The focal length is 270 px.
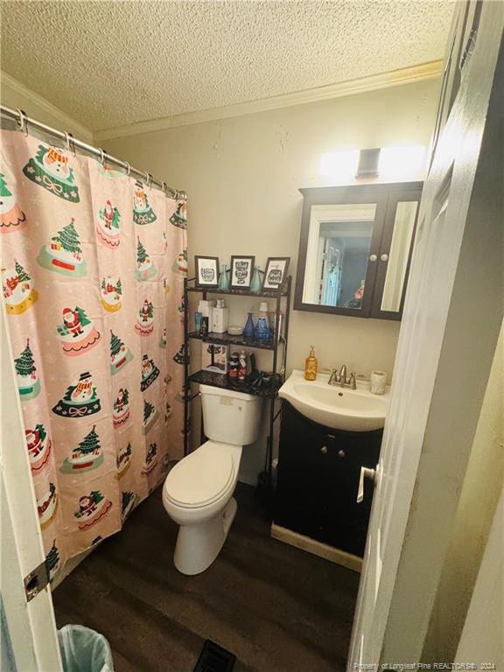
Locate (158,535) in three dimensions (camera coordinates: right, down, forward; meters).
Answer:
(-0.55, 1.17, 1.60)

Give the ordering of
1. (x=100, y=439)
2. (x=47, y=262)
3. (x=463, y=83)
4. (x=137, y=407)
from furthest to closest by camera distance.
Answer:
(x=137, y=407)
(x=100, y=439)
(x=47, y=262)
(x=463, y=83)

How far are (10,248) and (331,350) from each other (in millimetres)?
1522

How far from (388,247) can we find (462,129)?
1.17m

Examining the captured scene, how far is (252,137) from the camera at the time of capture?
1.60m

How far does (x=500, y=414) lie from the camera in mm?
294

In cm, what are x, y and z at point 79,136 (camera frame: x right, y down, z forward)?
(-120, -138, 188)

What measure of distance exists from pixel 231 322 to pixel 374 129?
131 centimetres

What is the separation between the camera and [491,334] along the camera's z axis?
22 cm

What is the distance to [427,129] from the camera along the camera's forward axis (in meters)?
1.29

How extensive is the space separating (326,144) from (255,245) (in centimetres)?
64

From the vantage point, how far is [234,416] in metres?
1.68

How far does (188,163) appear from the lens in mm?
1775

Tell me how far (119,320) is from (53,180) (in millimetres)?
627

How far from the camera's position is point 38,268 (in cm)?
104

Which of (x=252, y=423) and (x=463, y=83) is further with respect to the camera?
(x=252, y=423)

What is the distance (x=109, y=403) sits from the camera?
4.39 feet

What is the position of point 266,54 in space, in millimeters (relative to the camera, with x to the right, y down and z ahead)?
(64, -1256, 1210)

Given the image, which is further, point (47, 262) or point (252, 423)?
point (252, 423)

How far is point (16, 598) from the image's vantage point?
0.48 m

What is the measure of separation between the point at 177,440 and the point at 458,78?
7.04 ft

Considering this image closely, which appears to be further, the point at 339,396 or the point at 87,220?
the point at 339,396

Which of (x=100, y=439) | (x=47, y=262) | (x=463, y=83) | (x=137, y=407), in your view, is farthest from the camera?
(x=137, y=407)
